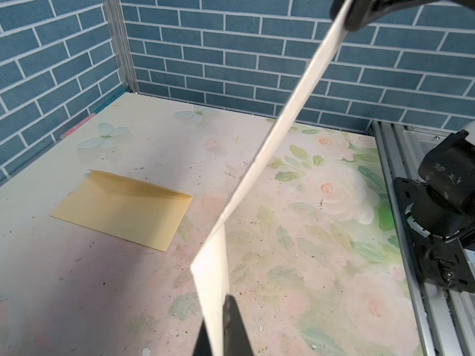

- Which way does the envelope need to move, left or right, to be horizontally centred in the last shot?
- Right.
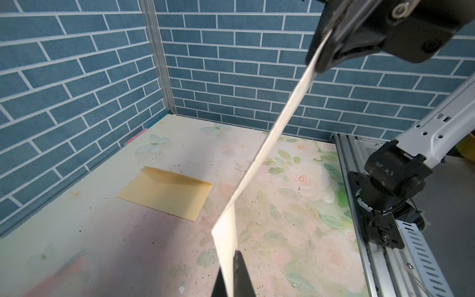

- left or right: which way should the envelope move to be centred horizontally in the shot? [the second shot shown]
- Right.
